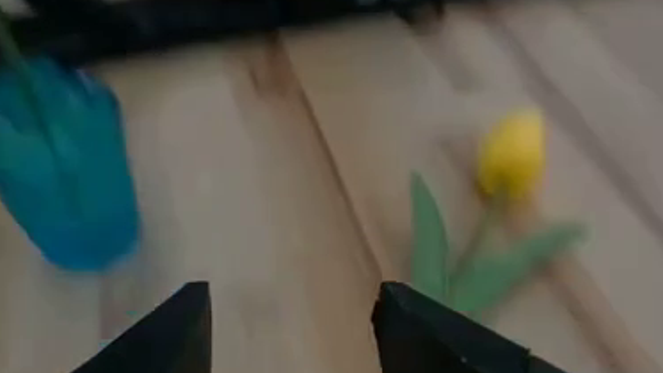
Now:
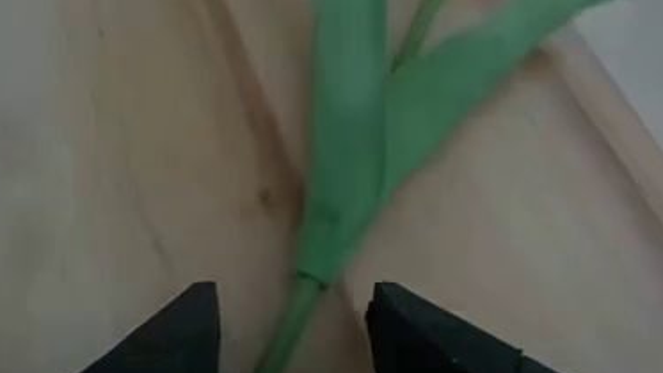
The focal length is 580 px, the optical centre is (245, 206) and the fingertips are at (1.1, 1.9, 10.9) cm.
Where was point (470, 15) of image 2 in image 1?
[505, 245]
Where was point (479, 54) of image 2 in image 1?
[502, 267]
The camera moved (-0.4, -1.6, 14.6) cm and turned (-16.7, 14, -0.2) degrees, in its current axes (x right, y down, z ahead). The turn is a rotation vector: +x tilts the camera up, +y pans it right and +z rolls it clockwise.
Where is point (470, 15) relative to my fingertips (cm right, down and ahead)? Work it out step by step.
In image 1: (505, 245)
Lens distortion: small
With the camera's turn undone = (505, 245) rotated by (16.7, -14, 0.2) degrees = (352, 77)
Shift in x = 352 − 470 = -118 px
Pixels from centre = 352 − 245 = 107 px
Depth = (focal length × move right − pixels from centre × move ahead) ÷ shift = (580 × (-0.4) − 107 × 14.6) ÷ (-118) = (-232 − 1562.2) ÷ (-118) = -1794.2 ÷ (-118) = 15.2 cm
Right of the camera = (x − centre x) × depth ÷ focal length = (470 − 245) × 15.2 ÷ 580 = 5.9 cm
Down from the camera = (y − centre y) × depth ÷ focal length = (15 − 206) × 15.2 ÷ 580 = -5.0 cm
Offset = (right, down, depth) − fingertips = (5.9, -5.0, 15.2) − (1.1, 1.9, 10.9) = (4.8, -6.9, 4.3) cm
Would the fingertips close on that exact spot? no
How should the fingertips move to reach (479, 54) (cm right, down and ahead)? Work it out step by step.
In image 1: (502, 267)
Lens distortion: small
With the camera's turn undone = (502, 267) rotated by (16.7, -14, 0.2) degrees = (347, 98)
Shift in x = 347 − 479 = -132 px
Pixels from centre = 347 − 245 = 102 px
Depth = (focal length × move right − pixels from centre × move ahead) ÷ shift = (580 × (-0.4) − 102 × 14.6) ÷ (-132) = (-232 − 1489.2) ÷ (-132) = -1721.2 ÷ (-132) = 13.0 cm
Right of the camera = (x − centre x) × depth ÷ focal length = (479 − 245) × 13.0 ÷ 580 = 5.2 cm
Down from the camera = (y − centre y) × depth ÷ focal length = (54 − 206) × 13.0 ÷ 580 = -3.4 cm
Offset = (right, down, depth) − fingertips = (5.2, -3.4, 13.0) − (1.1, 1.9, 10.9) = (4.1, -5.3, 2.1) cm
Would the fingertips close on that exact spot? no
